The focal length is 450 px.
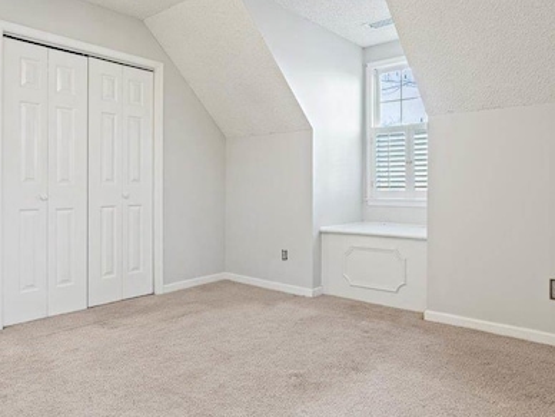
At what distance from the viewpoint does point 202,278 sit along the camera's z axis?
14.9ft

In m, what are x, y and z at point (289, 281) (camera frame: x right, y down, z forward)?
(0.11, 0.68, 4.24)

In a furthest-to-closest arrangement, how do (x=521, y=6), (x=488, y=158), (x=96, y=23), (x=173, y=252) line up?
(x=173, y=252) > (x=96, y=23) > (x=488, y=158) > (x=521, y=6)

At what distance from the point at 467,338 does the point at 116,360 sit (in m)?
2.16

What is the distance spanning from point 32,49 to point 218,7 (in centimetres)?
141

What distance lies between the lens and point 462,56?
283cm

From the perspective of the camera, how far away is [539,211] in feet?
9.42

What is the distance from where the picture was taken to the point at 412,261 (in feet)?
11.8

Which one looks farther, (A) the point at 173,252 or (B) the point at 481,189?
(A) the point at 173,252

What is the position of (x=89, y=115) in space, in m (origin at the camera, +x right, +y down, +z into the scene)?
(-1.51, -0.75, 3.61)

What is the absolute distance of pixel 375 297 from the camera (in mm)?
3820

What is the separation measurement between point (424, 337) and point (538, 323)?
2.34 feet

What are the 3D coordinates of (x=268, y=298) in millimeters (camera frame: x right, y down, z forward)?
(-84, 788, 3986)

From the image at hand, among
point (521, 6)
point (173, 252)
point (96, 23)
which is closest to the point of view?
point (521, 6)

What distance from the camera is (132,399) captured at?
82.5 inches

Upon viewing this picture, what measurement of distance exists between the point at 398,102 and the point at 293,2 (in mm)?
1590

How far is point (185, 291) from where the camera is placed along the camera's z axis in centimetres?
426

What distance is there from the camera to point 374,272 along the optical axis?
12.5 feet

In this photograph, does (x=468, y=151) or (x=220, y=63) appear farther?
(x=220, y=63)

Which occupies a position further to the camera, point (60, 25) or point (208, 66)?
point (208, 66)

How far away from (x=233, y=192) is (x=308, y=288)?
1311 mm

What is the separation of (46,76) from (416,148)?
3.30 metres

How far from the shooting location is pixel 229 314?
3490 mm
